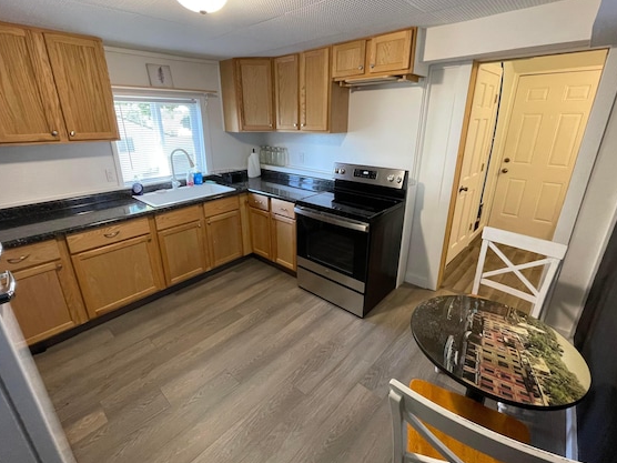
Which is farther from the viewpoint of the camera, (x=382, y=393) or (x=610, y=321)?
(x=382, y=393)

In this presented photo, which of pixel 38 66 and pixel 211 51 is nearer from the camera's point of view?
pixel 38 66

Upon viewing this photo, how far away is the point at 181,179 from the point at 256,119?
1058 mm

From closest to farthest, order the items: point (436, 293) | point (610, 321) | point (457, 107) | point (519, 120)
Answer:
point (610, 321)
point (457, 107)
point (436, 293)
point (519, 120)

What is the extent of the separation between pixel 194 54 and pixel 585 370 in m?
3.52

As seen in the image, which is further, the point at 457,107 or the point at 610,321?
the point at 457,107

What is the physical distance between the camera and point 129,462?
1.46 metres

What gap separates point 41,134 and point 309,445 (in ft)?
8.57

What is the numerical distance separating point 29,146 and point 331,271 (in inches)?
100

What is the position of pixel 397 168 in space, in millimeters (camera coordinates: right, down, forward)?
(807, -580, 2606)

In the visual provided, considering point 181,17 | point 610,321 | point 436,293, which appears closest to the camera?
point 610,321

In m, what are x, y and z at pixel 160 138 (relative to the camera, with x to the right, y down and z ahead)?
(-1.53, -0.97, 2.89)

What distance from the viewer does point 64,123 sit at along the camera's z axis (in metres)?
2.02

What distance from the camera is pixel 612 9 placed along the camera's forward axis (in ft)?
3.38

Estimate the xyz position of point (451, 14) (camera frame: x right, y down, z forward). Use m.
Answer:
(0.90, -1.37, 1.77)

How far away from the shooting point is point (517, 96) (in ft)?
11.5

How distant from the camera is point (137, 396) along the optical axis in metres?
1.78

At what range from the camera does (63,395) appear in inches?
69.8

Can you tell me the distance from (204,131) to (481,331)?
10.2ft

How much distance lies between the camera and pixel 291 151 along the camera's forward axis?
3409 millimetres

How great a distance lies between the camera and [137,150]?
276 cm

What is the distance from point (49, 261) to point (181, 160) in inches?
61.7

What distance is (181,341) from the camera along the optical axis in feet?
7.20
